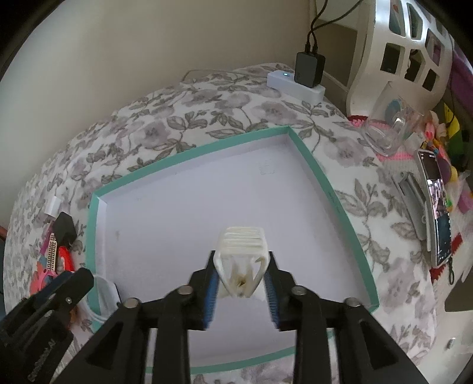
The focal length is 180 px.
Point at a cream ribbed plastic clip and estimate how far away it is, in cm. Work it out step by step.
Pixel: (241, 247)
Endpoints: (214, 262), (269, 262)
Apparent size = 269 - 214 = 55 px
Actual size ~ 2.9 cm
Depth = focal length * actual size / apparent size = 180 * 2.9 / 55 = 9.5 cm
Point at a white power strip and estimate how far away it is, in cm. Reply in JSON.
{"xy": [296, 84], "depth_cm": 27.5}
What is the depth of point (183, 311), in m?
0.07
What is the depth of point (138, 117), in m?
0.32
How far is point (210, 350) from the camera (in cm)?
13.7
